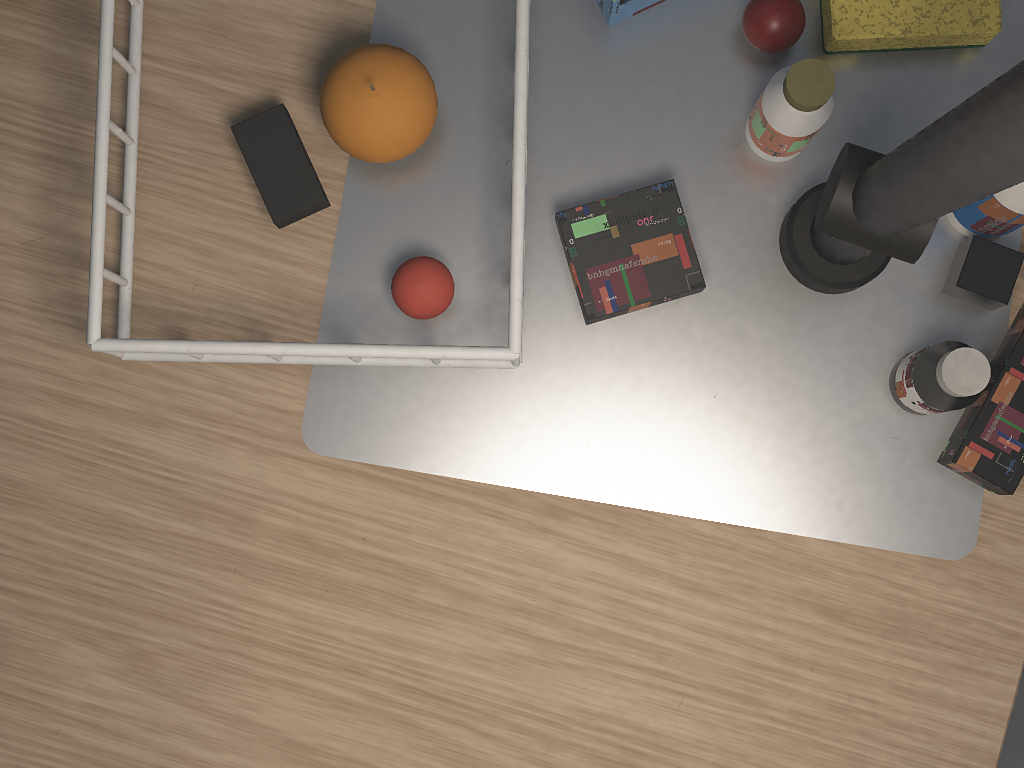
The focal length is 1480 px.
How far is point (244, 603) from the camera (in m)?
1.007
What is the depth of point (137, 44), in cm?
102.3
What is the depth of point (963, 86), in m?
1.023
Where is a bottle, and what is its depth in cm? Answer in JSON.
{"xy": [939, 378], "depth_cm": 91.3}
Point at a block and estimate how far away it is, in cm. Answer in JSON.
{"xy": [983, 273], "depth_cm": 97.8}
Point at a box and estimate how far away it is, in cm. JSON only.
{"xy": [280, 166], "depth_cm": 100.0}
